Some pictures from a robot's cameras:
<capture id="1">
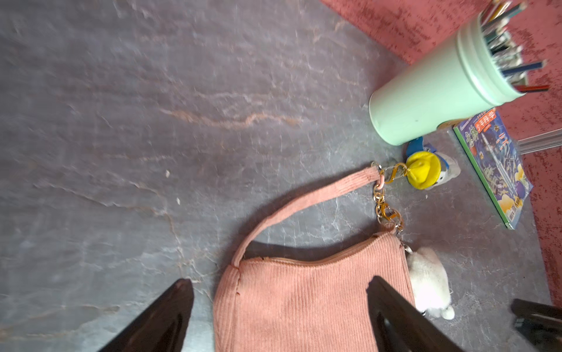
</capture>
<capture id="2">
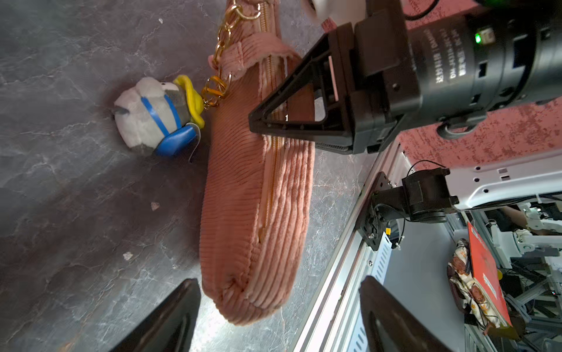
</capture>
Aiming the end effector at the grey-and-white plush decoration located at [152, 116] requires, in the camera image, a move up.
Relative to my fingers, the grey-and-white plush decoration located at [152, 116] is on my left.
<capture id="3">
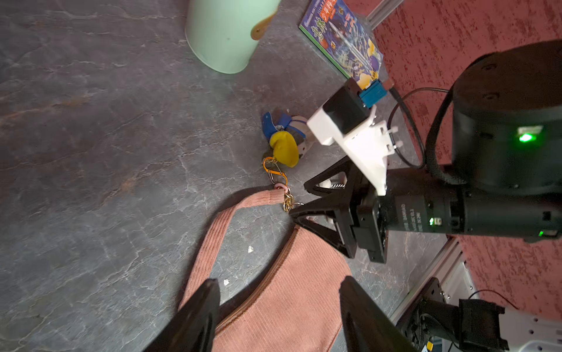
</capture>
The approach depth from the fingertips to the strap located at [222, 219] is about 13.7cm.
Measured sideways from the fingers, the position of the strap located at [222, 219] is 7.2cm left.
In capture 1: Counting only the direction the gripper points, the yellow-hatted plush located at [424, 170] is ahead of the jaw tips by 22.7cm.
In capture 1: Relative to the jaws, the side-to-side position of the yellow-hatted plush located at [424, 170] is 23.8cm right.
